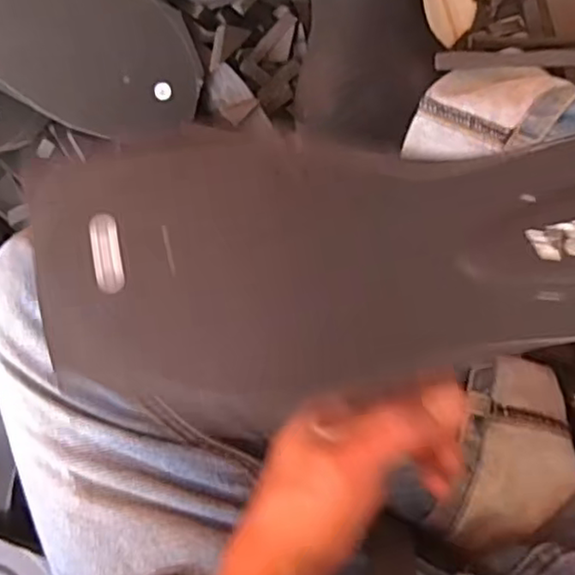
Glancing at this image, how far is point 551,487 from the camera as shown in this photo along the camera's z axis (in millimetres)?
427

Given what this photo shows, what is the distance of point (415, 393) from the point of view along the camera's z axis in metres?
0.274

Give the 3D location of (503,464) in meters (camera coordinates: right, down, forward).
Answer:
(0.132, 0.107, 0.430)

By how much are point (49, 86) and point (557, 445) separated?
1.300 ft

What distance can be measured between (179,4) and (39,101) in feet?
0.370

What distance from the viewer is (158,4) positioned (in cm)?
41.4

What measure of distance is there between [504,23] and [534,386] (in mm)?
254

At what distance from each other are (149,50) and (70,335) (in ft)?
0.825

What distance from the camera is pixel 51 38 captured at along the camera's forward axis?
40.4cm

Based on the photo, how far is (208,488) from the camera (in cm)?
37.3

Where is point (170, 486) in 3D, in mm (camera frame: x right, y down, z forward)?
(-64, 106, 372)

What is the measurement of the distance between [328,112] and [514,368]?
0.206m

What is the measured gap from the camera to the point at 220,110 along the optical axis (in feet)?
1.475

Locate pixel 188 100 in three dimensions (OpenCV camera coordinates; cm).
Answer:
(-6.9, -12.9, 44.2)

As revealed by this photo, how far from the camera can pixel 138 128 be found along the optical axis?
44.2 cm

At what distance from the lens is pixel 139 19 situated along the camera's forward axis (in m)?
0.414

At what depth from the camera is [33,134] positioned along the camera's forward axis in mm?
442

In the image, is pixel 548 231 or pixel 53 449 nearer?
pixel 548 231

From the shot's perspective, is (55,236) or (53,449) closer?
(55,236)

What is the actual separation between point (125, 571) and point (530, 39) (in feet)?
1.403
